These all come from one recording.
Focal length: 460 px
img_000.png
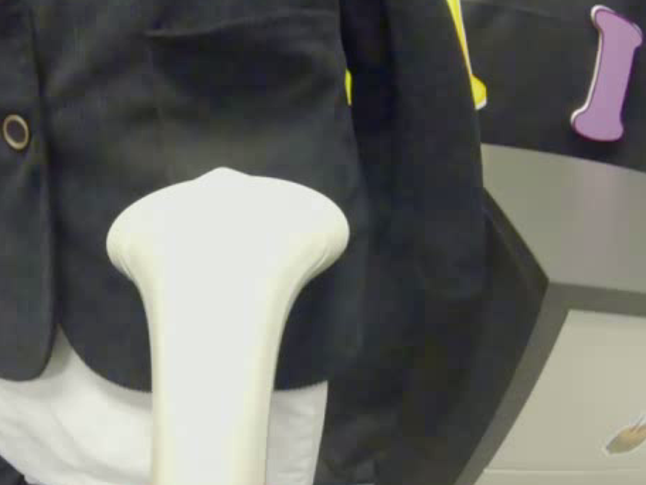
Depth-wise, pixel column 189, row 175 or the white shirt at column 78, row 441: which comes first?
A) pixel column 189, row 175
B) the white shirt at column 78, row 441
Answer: A
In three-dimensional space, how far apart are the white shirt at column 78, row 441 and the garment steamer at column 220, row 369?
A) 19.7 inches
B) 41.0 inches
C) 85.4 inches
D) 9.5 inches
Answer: D
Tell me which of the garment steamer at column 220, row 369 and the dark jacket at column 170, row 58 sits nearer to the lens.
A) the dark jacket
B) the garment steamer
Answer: B
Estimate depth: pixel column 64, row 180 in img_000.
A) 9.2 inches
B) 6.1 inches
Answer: A
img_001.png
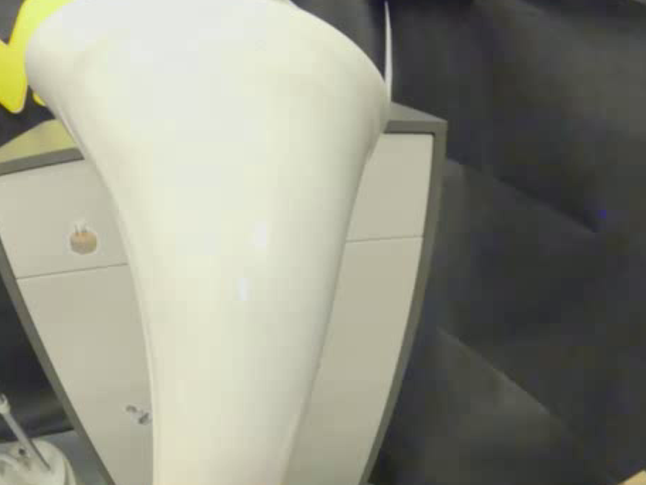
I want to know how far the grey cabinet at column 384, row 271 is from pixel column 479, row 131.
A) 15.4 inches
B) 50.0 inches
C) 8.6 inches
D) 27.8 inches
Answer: A
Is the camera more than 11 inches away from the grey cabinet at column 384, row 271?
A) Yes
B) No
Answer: A
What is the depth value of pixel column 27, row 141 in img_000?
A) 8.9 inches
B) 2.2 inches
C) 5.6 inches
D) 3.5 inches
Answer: A
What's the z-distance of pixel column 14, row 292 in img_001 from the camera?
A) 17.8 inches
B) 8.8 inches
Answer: A
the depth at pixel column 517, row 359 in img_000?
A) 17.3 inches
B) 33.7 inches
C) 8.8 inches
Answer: C
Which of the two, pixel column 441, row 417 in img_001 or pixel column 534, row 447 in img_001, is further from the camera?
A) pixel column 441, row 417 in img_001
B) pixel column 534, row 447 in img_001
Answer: A
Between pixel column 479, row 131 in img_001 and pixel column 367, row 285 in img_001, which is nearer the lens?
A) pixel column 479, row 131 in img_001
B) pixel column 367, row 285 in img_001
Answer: B
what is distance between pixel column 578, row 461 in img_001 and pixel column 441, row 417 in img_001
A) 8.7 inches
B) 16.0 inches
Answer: B
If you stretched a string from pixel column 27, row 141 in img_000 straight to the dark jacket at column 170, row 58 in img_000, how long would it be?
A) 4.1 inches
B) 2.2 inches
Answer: A
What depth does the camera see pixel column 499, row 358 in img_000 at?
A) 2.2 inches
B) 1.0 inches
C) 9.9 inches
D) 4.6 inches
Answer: C
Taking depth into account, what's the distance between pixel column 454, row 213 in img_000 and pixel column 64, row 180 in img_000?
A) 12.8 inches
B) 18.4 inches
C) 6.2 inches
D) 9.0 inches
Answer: D
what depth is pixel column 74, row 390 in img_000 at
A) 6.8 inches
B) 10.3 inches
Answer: B
